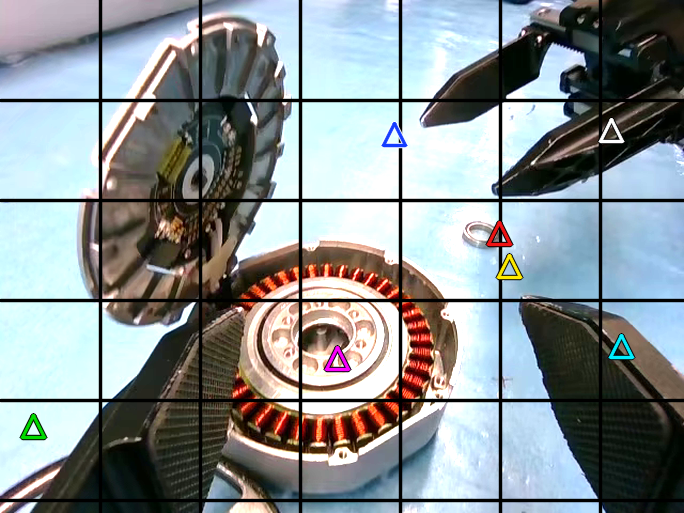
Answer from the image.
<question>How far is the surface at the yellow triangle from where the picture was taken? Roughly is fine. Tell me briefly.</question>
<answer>The surface at the yellow triangle sits about 223mm away.</answer>
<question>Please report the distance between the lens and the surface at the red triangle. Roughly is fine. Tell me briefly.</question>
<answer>It's roughly 246mm from the lens.</answer>
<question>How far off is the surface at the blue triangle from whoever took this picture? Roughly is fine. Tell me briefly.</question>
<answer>It's about 340mm away.</answer>
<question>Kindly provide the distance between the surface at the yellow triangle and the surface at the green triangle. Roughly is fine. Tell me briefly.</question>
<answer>About 219mm apart.</answer>
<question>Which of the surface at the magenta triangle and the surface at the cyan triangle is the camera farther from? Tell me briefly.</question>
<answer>Probably the surface at the magenta triangle.</answer>
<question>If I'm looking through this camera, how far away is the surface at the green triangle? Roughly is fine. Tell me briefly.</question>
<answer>About 144mm from the camera.</answer>
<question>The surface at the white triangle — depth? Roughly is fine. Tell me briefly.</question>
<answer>Depth: 163mm.</answer>
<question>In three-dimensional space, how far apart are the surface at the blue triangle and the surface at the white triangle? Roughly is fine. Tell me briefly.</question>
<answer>About 196mm apart.</answer>
